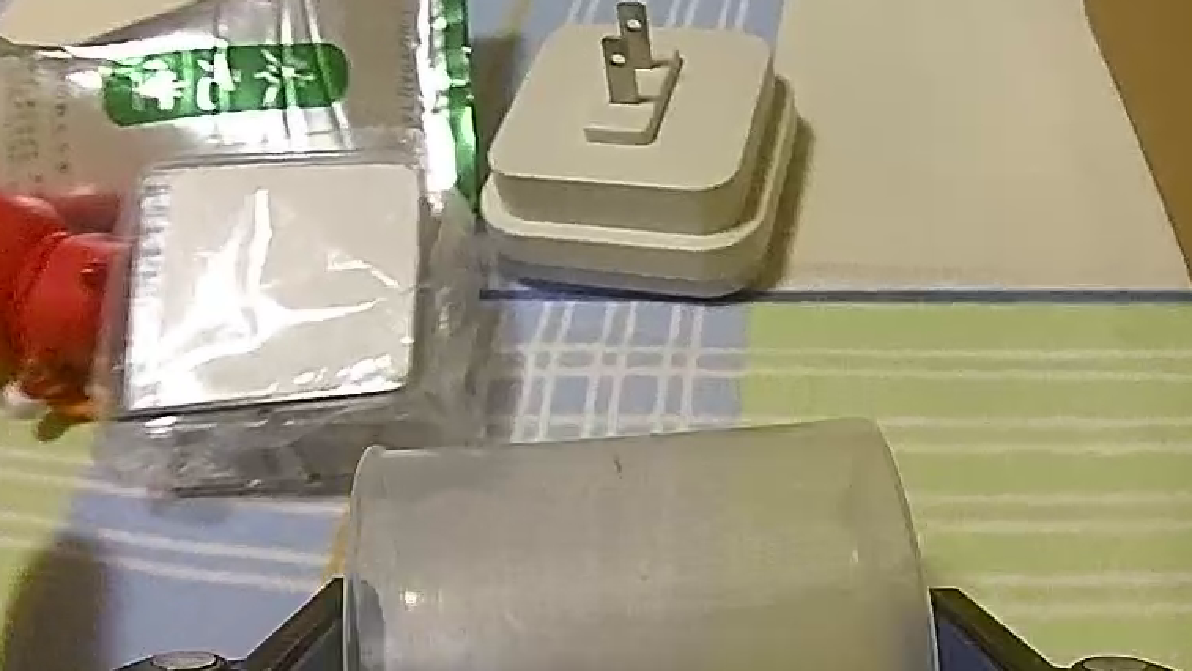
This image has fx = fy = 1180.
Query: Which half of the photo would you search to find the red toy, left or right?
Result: left
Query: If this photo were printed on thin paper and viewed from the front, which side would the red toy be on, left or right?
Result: left
